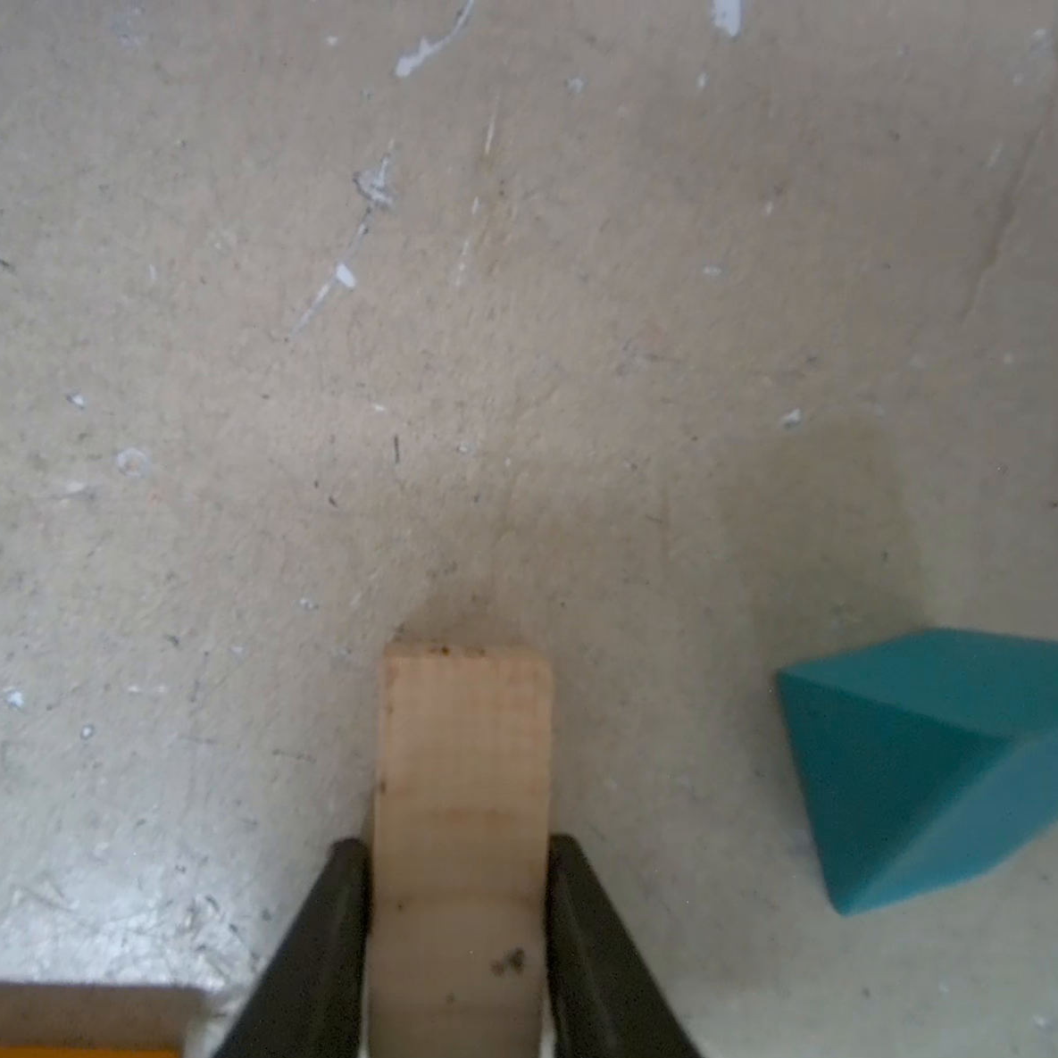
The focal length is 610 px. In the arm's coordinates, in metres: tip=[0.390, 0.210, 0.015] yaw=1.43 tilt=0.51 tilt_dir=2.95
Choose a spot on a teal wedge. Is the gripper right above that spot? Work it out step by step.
Teal wedge: at (969, 770)
Where the gripper would land: (443, 877)
Error right in the image ≈ 0.058 m
Error up in the image ≈ 0.023 m
Image right, in the arm's axes = (cos(yaw), sin(yaw)) = (cos(1.43), sin(1.43)) = (0.140, 0.990)
Image up, in the arm's axes = (-sin(yaw), cos(yaw)) = (-0.990, 0.140)
Move = error right × image right + error up × image up = 0.058 × (0.140, 0.990) + 0.023 × (-0.990, 0.140) = (-0.015, 0.061) m
New position = tip + move = (0.390, 0.210) + (-0.015, 0.061) = (0.375, 0.271) m
Distance to move = √((-0.015)² + 0.061²) = 0.063 m
Lined up (within 0.02 m)? 0.063 ≥ 0.02, so no
